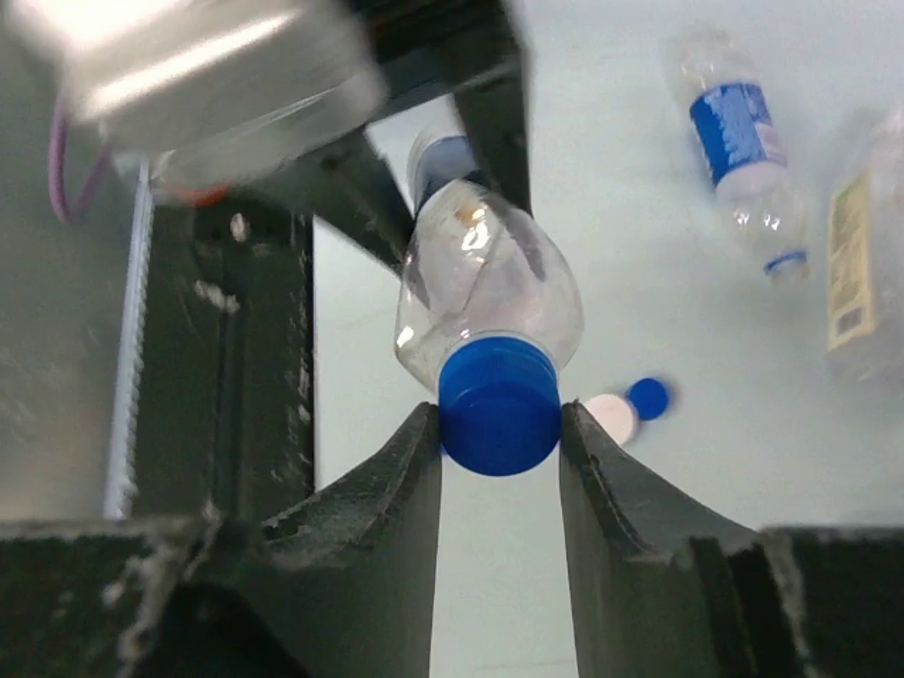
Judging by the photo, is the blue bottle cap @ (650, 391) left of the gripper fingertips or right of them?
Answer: Right.
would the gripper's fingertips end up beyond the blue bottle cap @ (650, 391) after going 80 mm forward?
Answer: No.
